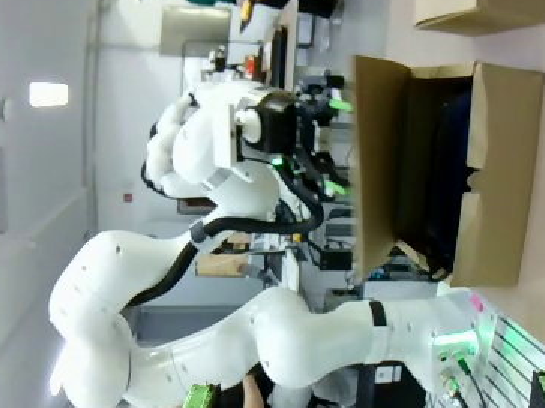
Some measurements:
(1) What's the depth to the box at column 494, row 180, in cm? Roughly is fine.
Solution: 53 cm
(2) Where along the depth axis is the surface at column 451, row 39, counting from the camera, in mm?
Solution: 748 mm
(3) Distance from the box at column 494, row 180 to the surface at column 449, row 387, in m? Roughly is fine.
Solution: 0.50 m
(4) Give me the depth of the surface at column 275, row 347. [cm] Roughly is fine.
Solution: 83 cm
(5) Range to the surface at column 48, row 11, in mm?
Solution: 3927 mm
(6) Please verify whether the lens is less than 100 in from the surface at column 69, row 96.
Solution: no
